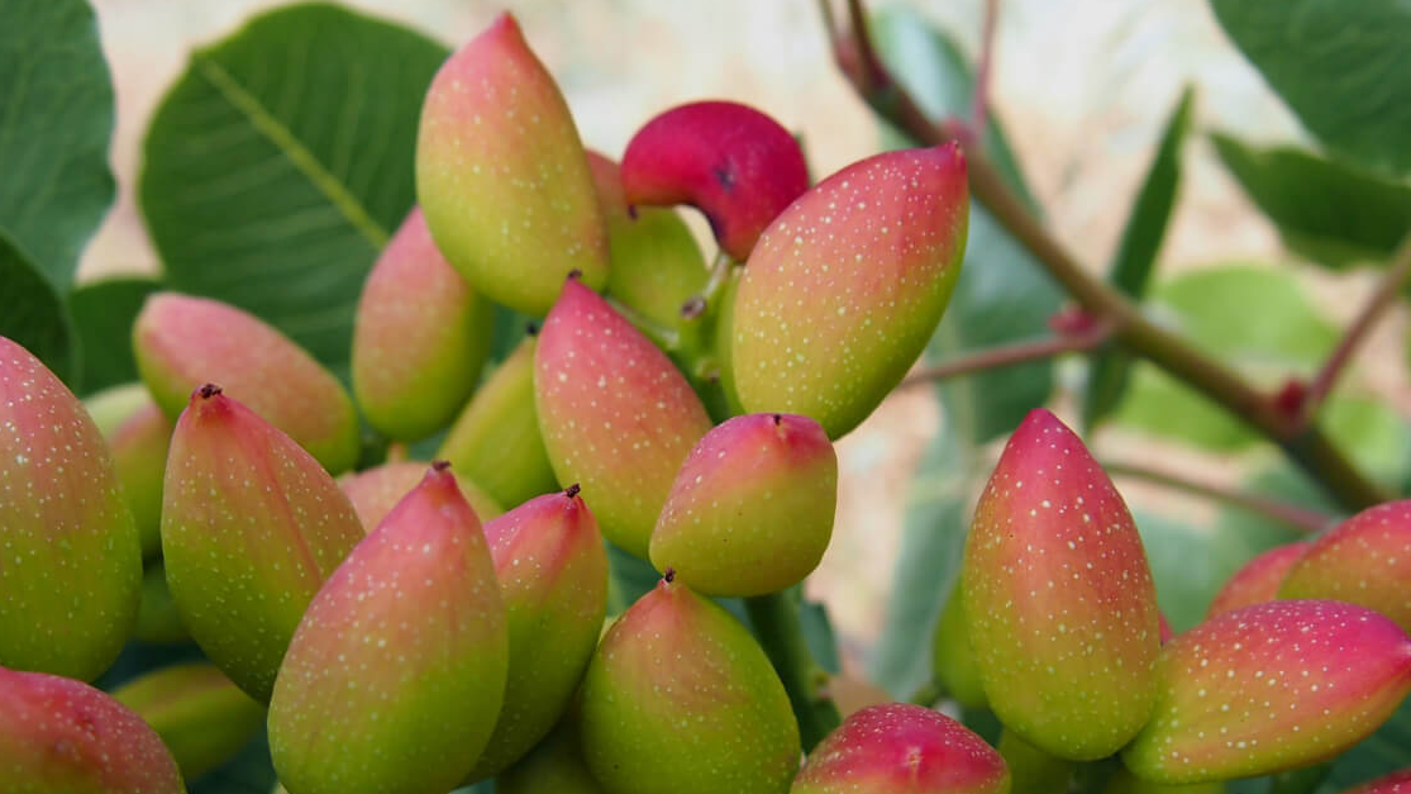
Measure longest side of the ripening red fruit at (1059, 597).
My estimate is 0.022 metres.
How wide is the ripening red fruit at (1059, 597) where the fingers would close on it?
My estimate is 0.012 metres.
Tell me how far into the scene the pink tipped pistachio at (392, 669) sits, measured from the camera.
Its depth is about 0.138 metres.
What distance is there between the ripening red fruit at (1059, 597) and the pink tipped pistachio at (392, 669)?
Approximately 0.042 metres.
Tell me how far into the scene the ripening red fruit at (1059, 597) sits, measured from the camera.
It's 0.146 metres away.
